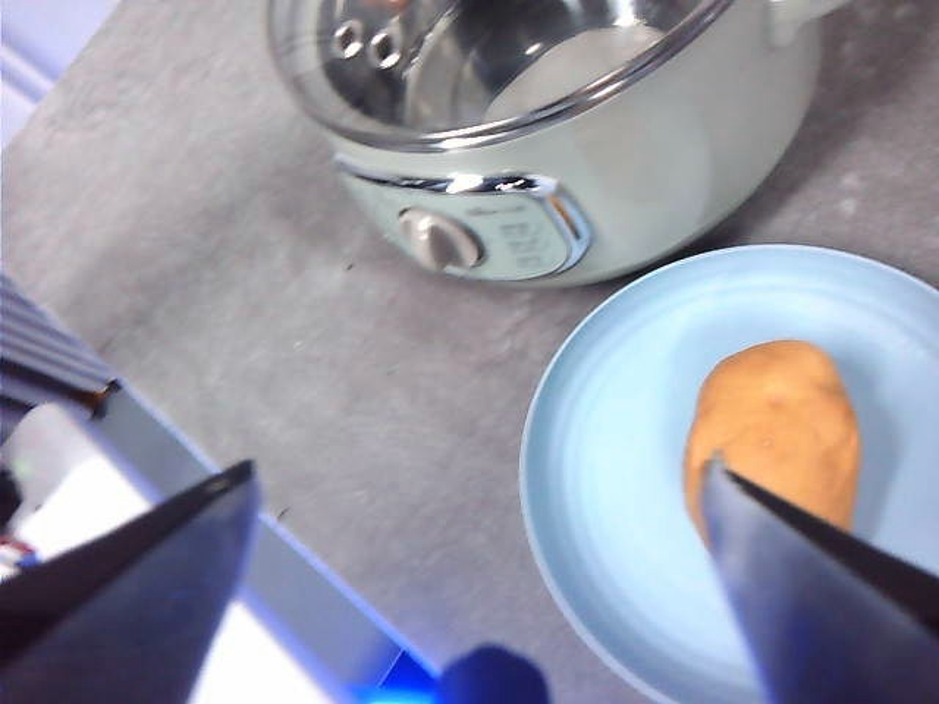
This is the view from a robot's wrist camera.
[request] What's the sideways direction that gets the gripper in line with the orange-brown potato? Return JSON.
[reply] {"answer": "right"}
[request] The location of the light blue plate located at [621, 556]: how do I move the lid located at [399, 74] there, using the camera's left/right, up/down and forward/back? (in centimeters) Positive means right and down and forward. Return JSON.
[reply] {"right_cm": 10.8, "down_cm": 24.7, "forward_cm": -7.6}
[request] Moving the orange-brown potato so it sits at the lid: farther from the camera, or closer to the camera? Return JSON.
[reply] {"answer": "farther"}
